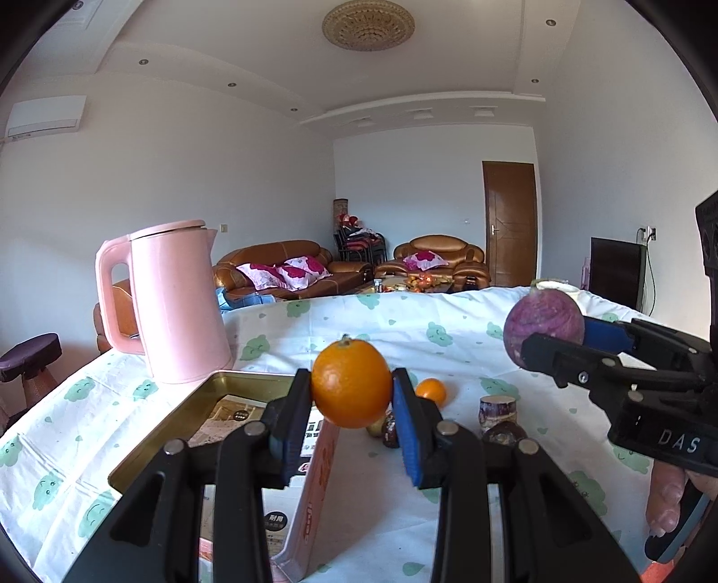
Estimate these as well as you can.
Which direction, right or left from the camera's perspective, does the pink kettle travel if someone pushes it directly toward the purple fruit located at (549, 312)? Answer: right
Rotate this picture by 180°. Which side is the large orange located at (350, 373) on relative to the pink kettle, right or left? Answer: left
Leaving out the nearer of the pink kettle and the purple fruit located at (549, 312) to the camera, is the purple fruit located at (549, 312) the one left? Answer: no
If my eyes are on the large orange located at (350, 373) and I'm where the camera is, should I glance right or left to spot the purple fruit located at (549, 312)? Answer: right
